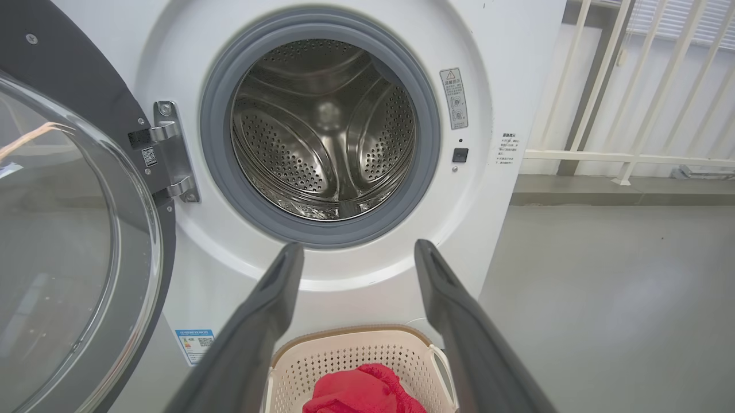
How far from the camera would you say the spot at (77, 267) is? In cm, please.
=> 25.7 centimetres
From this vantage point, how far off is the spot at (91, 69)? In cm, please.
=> 25.3 centimetres
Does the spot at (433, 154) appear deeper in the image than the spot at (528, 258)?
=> No
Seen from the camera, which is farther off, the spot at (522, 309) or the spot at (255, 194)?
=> The spot at (522, 309)
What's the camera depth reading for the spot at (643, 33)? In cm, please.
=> 127.3 centimetres
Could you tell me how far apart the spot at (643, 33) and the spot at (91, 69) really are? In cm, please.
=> 204.9 centimetres
